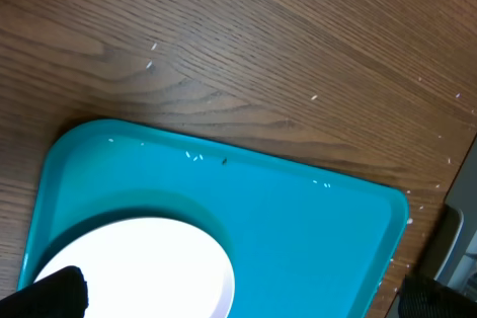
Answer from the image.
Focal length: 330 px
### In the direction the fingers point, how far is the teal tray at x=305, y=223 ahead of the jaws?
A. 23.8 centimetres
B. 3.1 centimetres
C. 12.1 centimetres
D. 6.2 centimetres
A

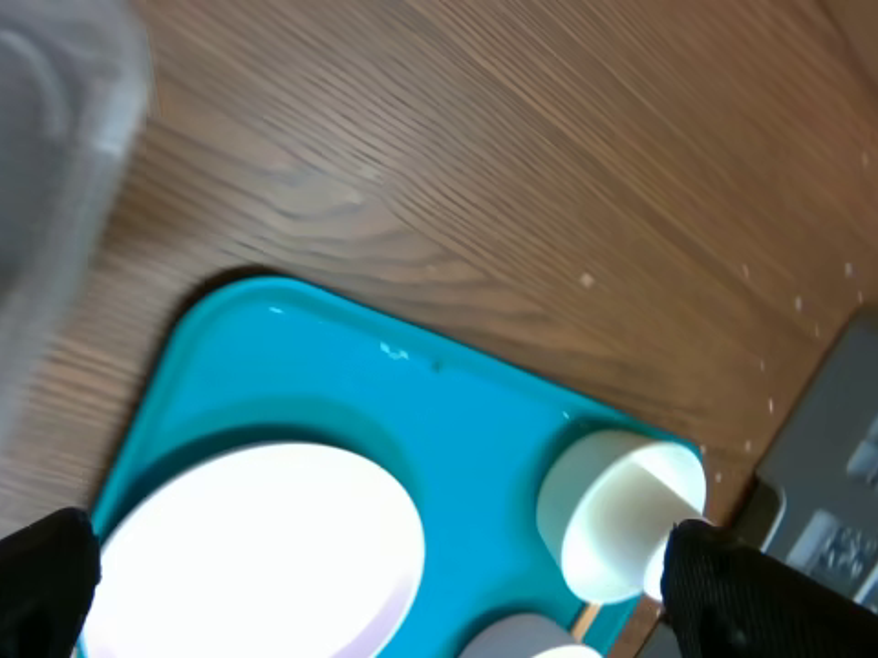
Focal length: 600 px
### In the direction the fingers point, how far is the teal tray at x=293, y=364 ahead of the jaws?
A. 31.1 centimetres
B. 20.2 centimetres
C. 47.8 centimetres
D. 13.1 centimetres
B

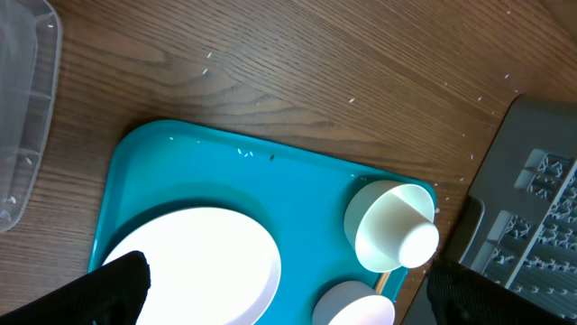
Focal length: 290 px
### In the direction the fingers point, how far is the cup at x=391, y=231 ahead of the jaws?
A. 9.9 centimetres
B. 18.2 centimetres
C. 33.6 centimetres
B

